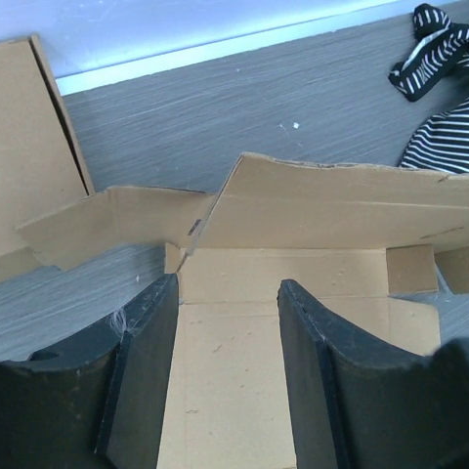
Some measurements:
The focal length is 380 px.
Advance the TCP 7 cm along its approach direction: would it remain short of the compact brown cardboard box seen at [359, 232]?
Yes.
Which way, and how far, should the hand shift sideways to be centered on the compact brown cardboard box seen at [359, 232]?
Right 12.6 cm.
